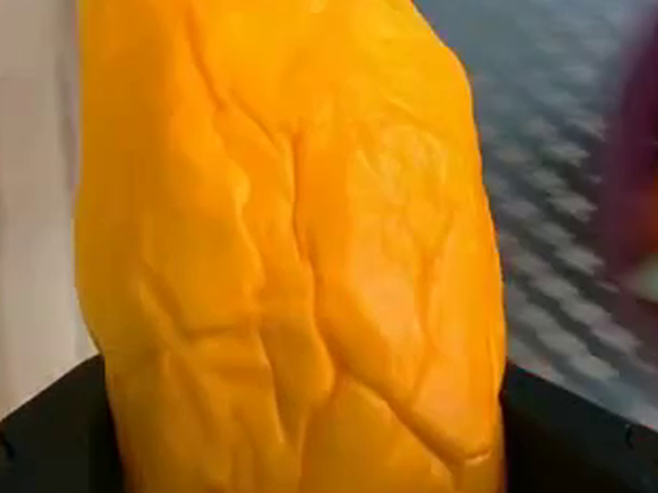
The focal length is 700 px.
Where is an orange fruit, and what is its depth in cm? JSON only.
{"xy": [288, 258], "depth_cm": 7.3}
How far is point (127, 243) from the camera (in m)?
0.077
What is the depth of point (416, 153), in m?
0.079
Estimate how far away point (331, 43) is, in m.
0.079
